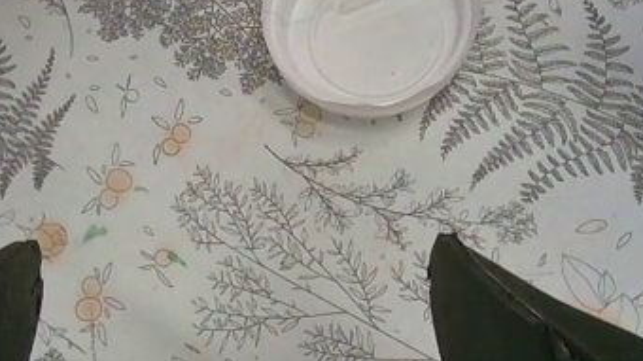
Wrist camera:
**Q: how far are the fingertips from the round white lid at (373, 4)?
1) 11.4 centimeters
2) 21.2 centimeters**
2

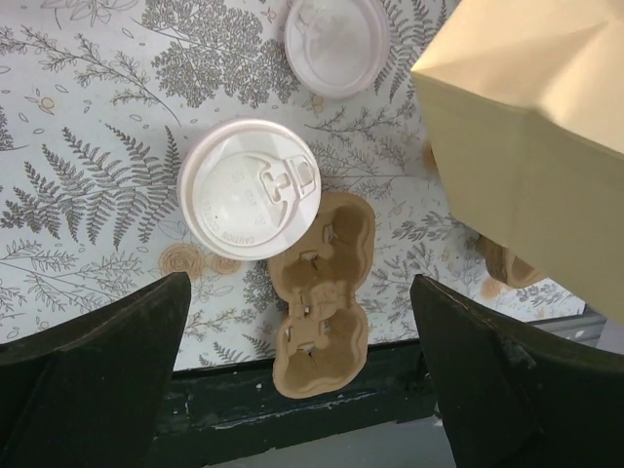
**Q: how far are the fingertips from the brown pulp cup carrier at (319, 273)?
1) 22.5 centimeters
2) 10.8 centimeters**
1

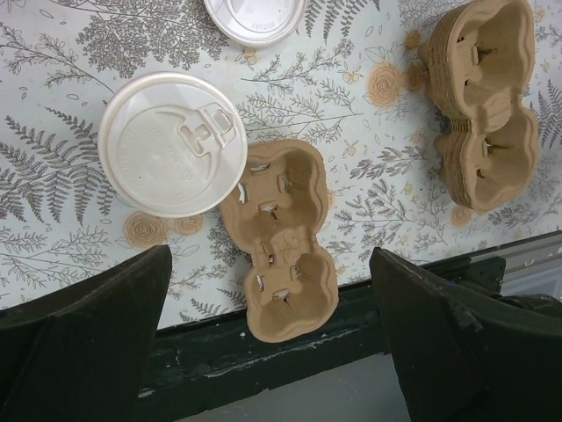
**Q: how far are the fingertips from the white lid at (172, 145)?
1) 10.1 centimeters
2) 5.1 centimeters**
1

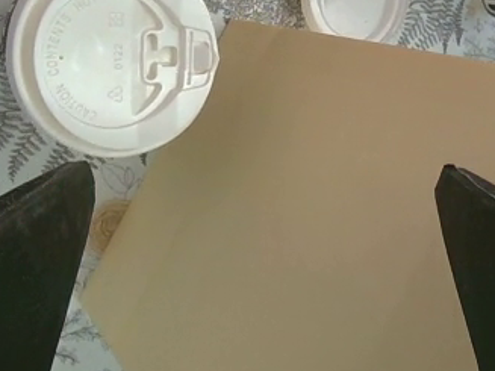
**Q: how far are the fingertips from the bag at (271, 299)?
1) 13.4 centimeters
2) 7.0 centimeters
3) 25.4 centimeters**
1

